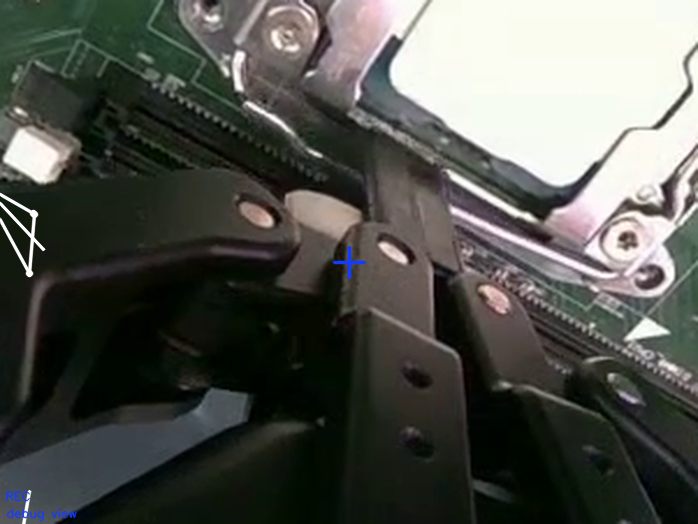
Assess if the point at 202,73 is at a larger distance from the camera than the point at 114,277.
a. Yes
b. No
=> a
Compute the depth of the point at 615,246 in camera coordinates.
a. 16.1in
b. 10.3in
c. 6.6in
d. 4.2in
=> c
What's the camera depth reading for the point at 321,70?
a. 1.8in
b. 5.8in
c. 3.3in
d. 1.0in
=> b
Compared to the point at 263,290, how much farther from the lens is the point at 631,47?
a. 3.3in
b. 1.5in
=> b
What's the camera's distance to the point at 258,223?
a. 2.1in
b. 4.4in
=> b
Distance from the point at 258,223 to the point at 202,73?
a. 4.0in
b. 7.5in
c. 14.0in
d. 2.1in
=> d
